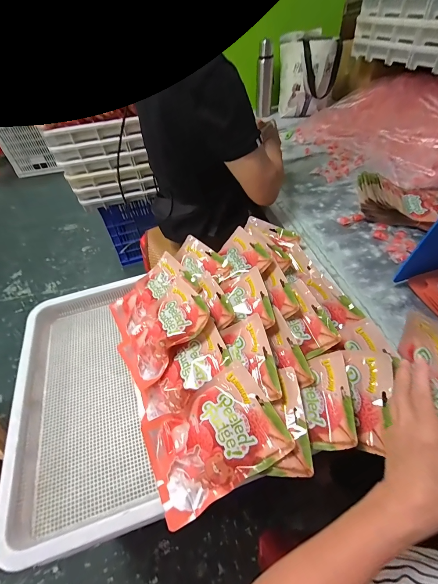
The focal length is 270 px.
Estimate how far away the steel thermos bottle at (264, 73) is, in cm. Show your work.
Edge pixels: (266, 38), (264, 117)
Physical size ≈ 36.6 cm
Size in the image = sqrt((266 - 264)^2 + (117 - 38)^2) = 79 px
Distance from the camera = focal length * physical size / size in the image = 270 * 36.6 / 79 = 125.1 cm
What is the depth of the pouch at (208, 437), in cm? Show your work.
Edge pixels: (156, 484), (275, 410)
Physical size ≈ 22.1 cm
Size in the image = sqrt((275 - 156)^2 + (484 - 410)^2) = 140 px
Distance from the camera = focal length * physical size / size in the image = 270 * 22.1 / 140 = 42.6 cm
